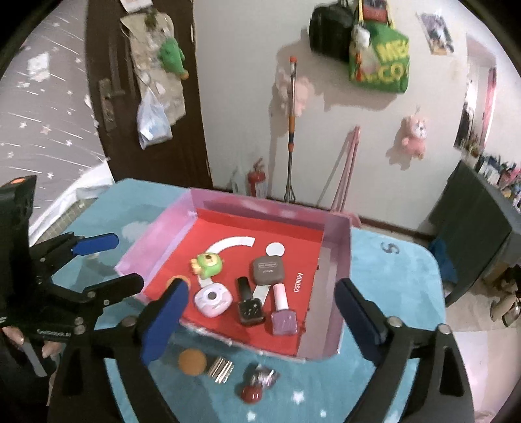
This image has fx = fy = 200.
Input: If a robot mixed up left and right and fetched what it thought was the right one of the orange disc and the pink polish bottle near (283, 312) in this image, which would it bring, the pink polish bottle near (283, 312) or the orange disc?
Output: The orange disc
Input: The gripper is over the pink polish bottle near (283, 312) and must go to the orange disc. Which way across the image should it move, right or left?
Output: Left
